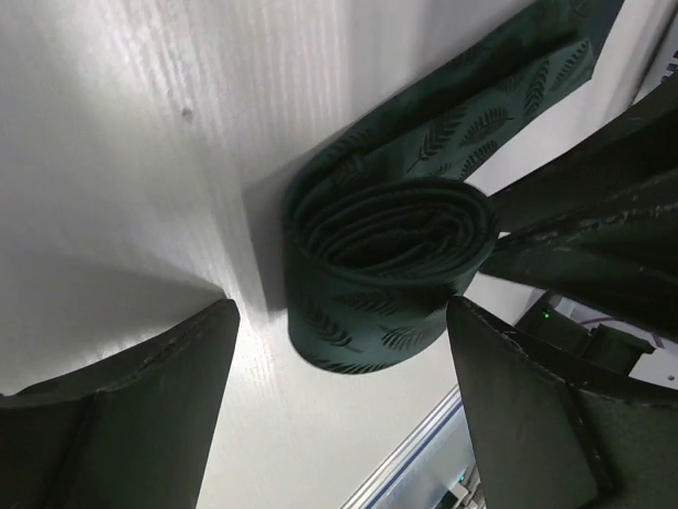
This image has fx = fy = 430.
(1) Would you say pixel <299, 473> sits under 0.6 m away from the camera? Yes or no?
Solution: Yes
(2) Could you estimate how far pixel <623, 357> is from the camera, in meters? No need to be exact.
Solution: 0.49 m
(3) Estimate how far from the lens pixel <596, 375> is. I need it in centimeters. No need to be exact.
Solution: 8 cm
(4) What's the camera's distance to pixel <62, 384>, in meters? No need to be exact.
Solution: 0.08 m
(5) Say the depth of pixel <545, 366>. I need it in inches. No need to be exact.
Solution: 3 in
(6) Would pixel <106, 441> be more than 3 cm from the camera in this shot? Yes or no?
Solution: Yes
